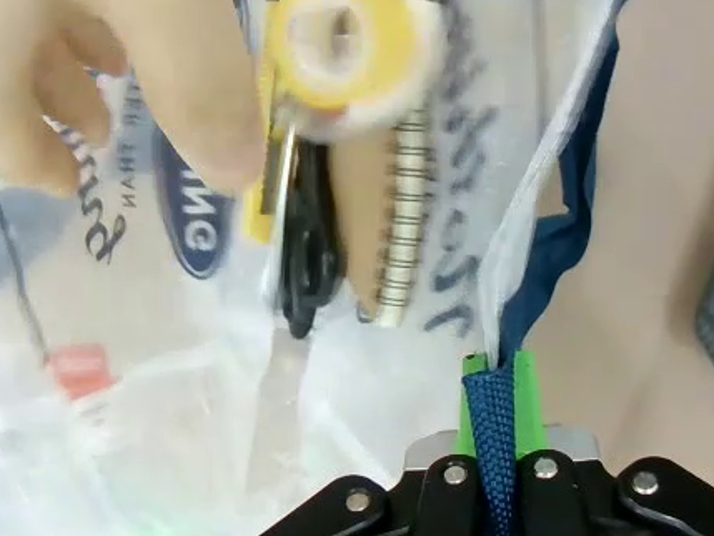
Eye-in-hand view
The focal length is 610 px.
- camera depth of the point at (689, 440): 31.6 centimetres
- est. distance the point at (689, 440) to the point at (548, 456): 27.6 centimetres
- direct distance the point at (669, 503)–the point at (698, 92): 28.0 centimetres
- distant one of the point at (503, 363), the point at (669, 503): the point at (503, 363)
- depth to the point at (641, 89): 29.7 centimetres
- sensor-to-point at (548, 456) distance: 10.4 centimetres
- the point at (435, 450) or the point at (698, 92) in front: the point at (435, 450)
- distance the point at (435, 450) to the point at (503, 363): 2.4 centimetres
